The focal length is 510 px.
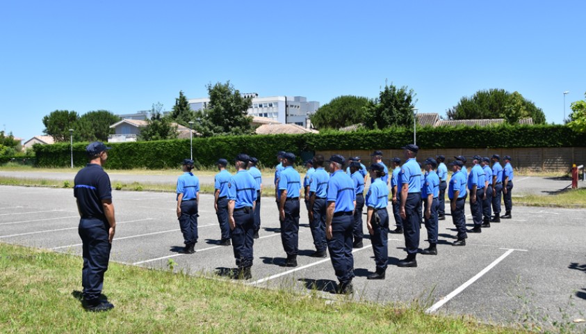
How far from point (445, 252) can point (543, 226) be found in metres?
5.02

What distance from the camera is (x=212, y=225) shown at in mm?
14375

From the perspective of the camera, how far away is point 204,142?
5006cm

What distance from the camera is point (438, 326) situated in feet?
18.1

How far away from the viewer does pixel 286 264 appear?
9.12 m

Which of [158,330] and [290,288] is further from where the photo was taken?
[290,288]

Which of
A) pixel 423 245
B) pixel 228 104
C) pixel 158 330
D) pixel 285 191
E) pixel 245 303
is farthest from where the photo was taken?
pixel 228 104

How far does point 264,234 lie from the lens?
12.7 metres

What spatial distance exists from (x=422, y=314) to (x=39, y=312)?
173 inches

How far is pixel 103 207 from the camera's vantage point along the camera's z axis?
5840 millimetres

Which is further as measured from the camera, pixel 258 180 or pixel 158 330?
pixel 258 180

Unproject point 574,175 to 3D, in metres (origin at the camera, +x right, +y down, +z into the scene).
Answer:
(13.37, 0.41, 24.20)

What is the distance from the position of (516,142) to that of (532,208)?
72.9 ft

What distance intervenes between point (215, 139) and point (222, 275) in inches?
1661

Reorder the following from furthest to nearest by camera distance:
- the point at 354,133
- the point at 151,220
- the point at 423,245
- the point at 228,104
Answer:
the point at 228,104 > the point at 354,133 > the point at 151,220 > the point at 423,245

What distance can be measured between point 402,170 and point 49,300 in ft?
20.1

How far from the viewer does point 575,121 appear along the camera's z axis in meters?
31.4

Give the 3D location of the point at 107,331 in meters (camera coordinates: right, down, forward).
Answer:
(-1.92, 1.70, 5.29)

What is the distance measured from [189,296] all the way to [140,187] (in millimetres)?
22895

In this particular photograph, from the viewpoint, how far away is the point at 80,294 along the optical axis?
6.68m

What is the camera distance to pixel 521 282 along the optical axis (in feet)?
25.8

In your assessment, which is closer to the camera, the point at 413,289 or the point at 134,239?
the point at 413,289

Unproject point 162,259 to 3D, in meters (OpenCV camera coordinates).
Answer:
(-2.48, 1.76, 9.69)
